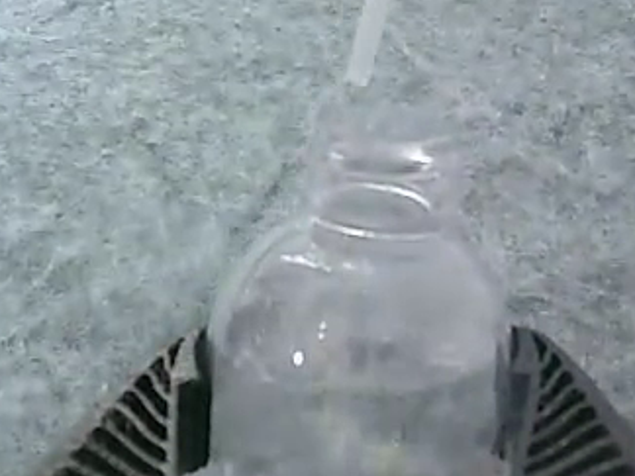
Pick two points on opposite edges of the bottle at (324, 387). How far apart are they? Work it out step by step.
Real span ≈ 3.8 cm
Edges: (213, 382), (495, 397)
Span in the image = √((495 − 213)² + (397 − 382)²) = 282 px
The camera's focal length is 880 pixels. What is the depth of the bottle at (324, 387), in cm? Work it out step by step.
Depth = focal length × real span / span in the image = 880 × 3.8 / 282 = 11.9 cm
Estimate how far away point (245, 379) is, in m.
0.118
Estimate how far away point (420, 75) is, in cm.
29.1
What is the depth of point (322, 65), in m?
0.290
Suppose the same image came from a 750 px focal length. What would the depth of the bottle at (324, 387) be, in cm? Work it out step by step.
Depth = focal length × real span / span in the image = 750 × 3.8 / 282 = 10.1 cm
